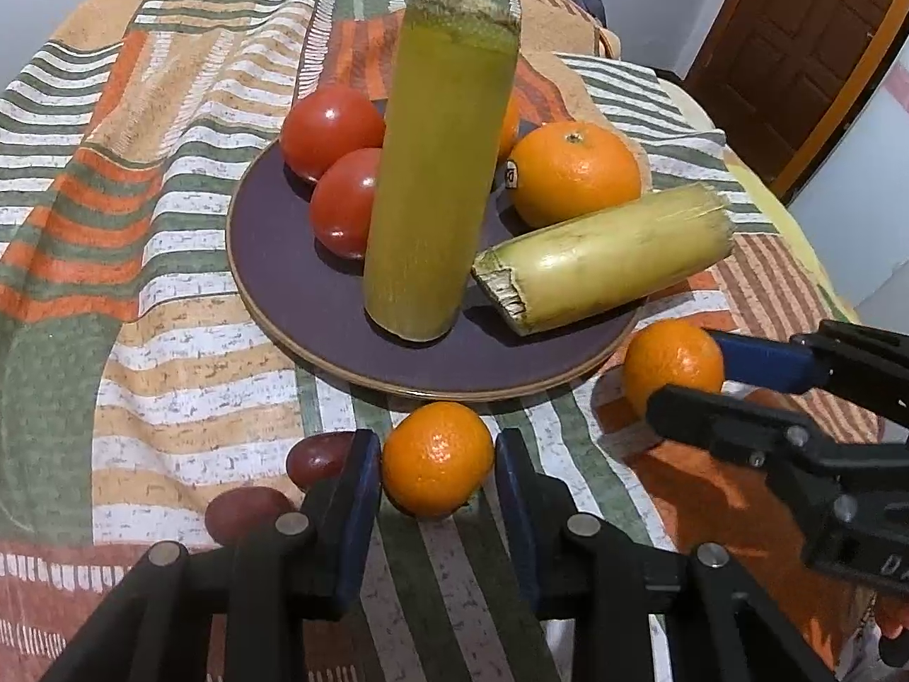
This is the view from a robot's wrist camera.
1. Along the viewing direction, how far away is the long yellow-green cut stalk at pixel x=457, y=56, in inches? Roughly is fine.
4 inches
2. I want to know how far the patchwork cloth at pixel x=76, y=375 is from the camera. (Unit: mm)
123 millimeters
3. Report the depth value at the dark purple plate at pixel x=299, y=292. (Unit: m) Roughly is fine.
0.15 meters
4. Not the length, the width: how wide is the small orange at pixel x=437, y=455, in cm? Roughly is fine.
3 centimeters
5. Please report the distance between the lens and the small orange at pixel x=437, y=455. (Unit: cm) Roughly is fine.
11 centimeters
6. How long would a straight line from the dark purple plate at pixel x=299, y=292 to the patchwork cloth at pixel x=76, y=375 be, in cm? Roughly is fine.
10 centimeters
